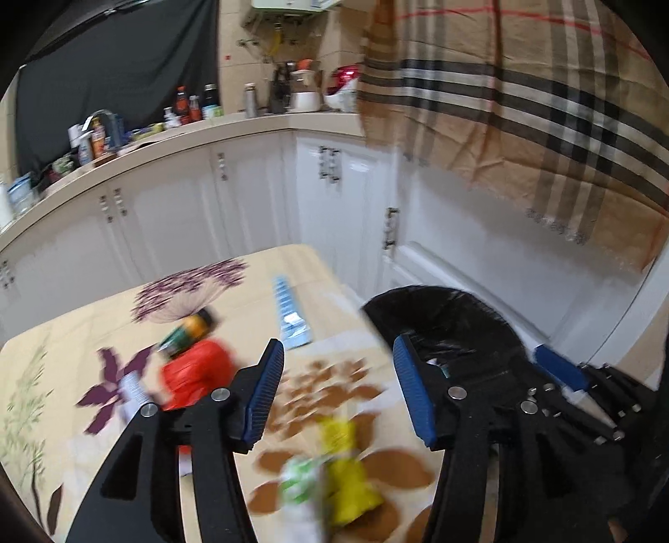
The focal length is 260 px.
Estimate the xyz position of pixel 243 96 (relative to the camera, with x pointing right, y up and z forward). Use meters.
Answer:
(-0.539, 1.054, 1.115)

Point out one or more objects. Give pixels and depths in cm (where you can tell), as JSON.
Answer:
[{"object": "yellow wrapper", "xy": [349, 472], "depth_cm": 12.7}, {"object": "bench", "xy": [50, 364]}]

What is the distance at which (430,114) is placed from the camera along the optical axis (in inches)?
14.14

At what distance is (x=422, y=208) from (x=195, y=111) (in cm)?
140.6

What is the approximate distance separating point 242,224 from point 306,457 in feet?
3.497

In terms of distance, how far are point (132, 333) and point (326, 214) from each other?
808 millimetres

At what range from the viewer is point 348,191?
76.1cm

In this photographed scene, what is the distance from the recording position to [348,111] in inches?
30.47

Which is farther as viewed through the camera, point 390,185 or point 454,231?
point 390,185

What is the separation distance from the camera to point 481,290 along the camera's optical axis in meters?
0.473

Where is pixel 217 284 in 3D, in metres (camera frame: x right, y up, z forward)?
(-0.152, -0.005, 0.299)

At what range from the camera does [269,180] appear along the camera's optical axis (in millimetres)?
1011

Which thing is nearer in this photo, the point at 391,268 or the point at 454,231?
the point at 454,231

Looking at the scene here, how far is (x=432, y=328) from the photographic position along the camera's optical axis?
0.434 metres

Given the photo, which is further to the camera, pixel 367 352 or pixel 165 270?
pixel 165 270

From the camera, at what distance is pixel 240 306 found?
0.884 ft

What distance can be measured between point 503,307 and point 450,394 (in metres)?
0.460

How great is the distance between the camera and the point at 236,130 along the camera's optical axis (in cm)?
79.5
